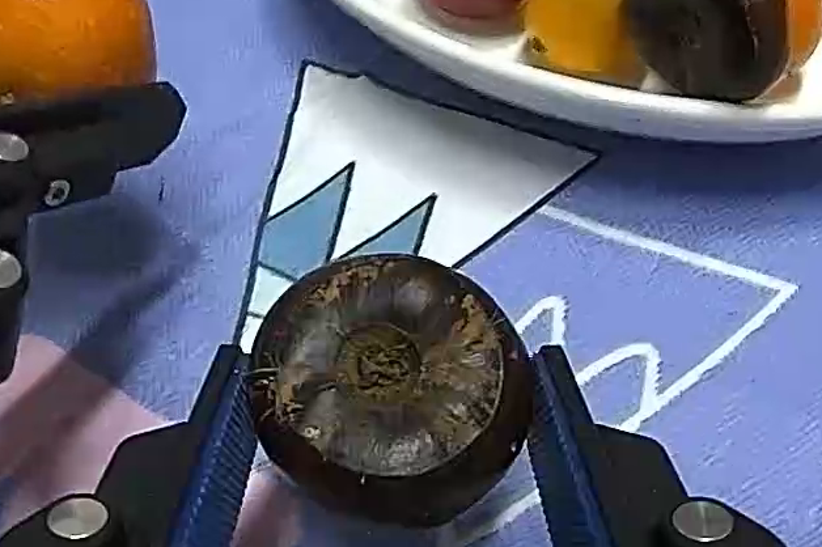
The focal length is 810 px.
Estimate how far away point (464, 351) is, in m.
0.111
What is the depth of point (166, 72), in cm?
23.9
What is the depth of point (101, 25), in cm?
14.1
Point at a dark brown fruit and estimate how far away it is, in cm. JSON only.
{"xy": [392, 380], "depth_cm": 10.9}
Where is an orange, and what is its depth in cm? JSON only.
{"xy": [50, 20], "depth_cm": 13.7}
